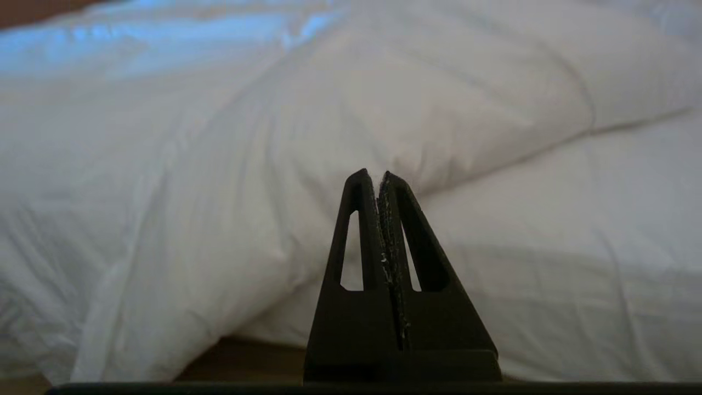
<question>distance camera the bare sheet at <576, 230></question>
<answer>roughly 406mm</answer>
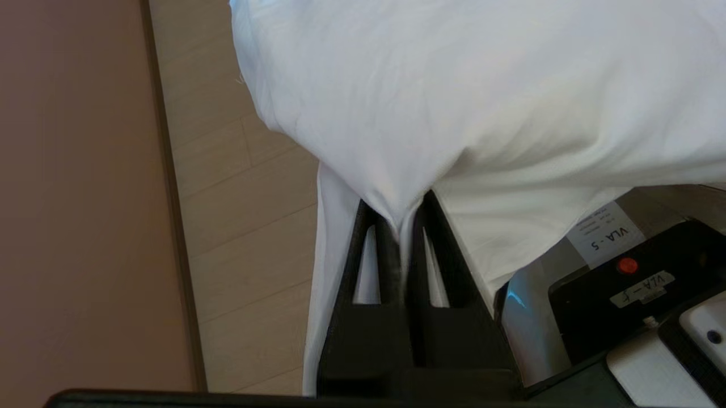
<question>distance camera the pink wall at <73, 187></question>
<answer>roughly 829mm</answer>
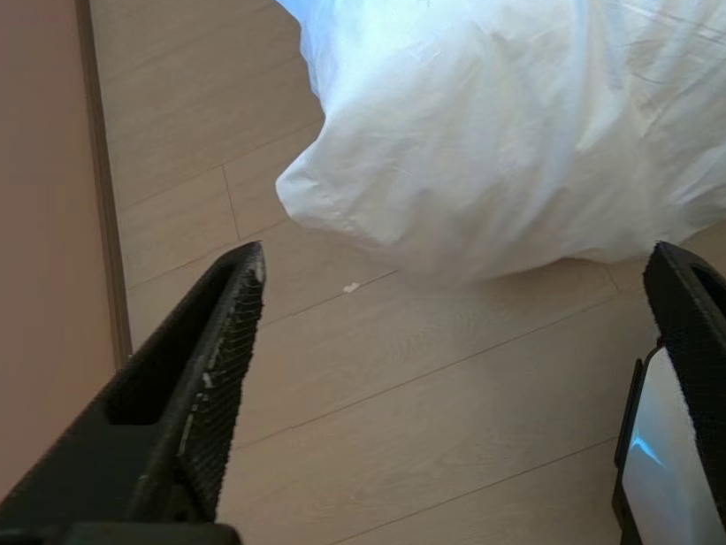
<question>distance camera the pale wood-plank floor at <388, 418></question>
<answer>roughly 954mm</answer>
